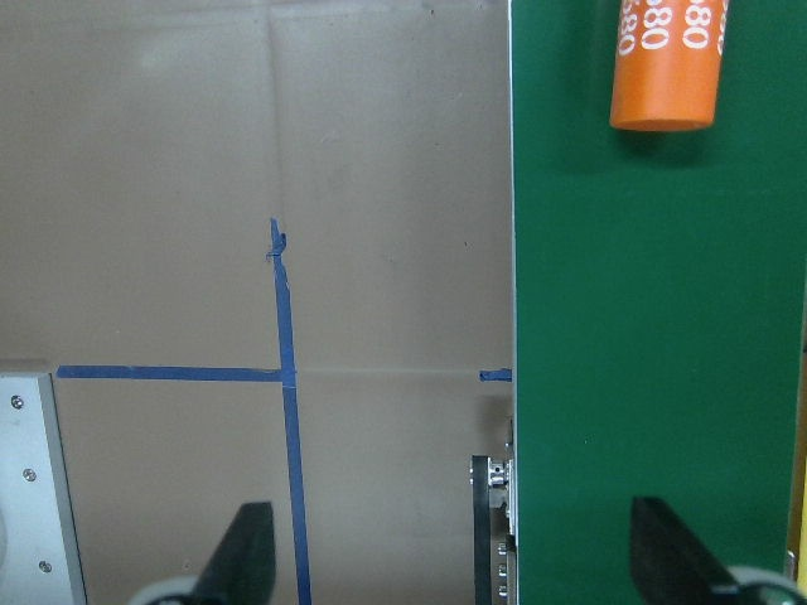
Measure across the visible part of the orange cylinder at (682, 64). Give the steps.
Actual size ~ 4.5 cm
Endpoints: (615, 59), (719, 68)
Apparent size = sqrt((719 - 615)**2 + (68 - 59)**2) = 104 px
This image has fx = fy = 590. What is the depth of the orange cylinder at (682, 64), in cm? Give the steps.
Depth = focal length * actual size / apparent size = 590 * 4.5 / 104 = 25.5 cm
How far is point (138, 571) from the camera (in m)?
0.472
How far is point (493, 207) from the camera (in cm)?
38.1
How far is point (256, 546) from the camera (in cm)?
13.0
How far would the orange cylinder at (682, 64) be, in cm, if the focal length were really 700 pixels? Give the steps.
Depth = focal length * actual size / apparent size = 700 * 4.5 / 104 = 30.3 cm
